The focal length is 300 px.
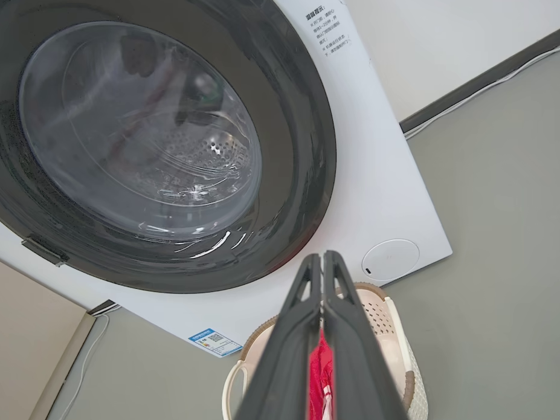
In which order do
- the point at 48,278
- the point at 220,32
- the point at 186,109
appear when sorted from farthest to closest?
the point at 48,278, the point at 186,109, the point at 220,32

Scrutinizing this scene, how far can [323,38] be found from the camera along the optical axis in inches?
12.91

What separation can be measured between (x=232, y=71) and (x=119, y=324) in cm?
121.5

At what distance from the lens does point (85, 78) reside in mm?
386

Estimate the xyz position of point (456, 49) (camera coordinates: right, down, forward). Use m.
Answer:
(0.454, -0.415, 0.713)

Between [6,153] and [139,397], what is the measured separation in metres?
0.75

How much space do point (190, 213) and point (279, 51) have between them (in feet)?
0.97

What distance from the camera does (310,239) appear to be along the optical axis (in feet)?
1.65

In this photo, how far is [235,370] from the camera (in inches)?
19.84

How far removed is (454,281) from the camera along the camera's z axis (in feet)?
1.65

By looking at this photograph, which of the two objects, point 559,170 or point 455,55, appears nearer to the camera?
point 559,170

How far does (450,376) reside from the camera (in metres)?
0.41

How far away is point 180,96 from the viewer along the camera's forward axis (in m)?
0.41

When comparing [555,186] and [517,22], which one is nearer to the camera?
[555,186]

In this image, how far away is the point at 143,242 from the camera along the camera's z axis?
1.678 feet

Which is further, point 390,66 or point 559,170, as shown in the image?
point 390,66

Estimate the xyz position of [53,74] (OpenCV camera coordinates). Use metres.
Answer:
(-0.263, -0.158, 0.372)

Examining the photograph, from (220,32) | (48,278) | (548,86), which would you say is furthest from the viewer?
(48,278)

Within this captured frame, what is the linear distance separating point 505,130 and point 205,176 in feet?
2.24

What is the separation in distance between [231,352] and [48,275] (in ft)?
2.67

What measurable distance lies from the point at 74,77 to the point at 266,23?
0.25m

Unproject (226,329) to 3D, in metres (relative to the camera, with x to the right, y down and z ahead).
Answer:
(-0.114, 0.257, 0.660)

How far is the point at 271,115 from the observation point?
34.8 cm
